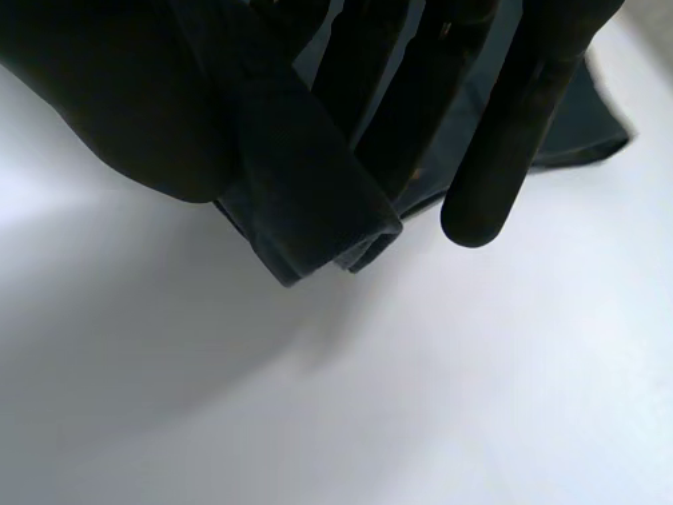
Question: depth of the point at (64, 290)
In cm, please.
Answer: 21.8 cm

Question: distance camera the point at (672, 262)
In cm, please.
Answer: 48.1 cm

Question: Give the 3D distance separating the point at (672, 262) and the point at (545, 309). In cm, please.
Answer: 18.6 cm

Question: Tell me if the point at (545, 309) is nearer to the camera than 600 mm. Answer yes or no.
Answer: yes

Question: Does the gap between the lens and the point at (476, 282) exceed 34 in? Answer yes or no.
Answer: no

